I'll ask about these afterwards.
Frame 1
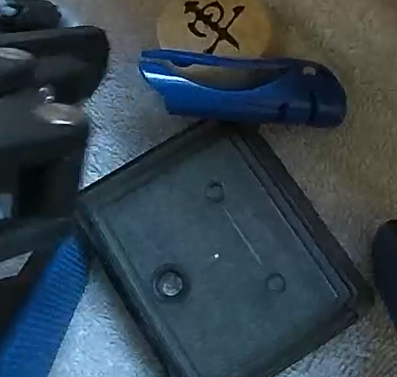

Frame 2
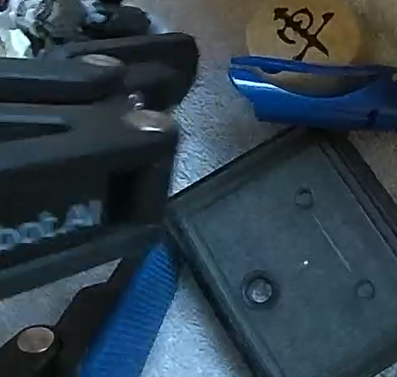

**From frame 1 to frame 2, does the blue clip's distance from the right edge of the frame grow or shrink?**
Shrink.

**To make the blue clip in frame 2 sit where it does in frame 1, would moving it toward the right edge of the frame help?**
No.

